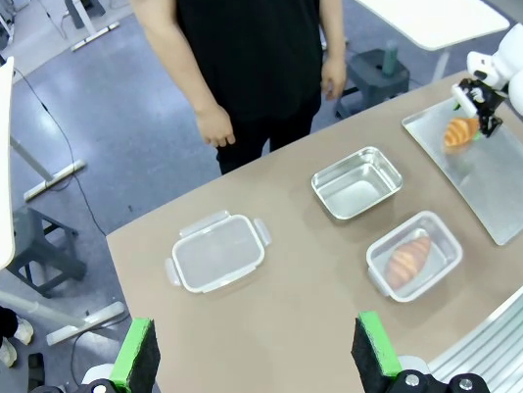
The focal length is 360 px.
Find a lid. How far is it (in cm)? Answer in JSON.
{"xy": [217, 251], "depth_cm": 76.0}
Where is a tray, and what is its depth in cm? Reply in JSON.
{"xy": [502, 187], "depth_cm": 75.2}
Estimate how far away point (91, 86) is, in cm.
239.5
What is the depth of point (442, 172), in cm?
78.8
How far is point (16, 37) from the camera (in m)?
3.152
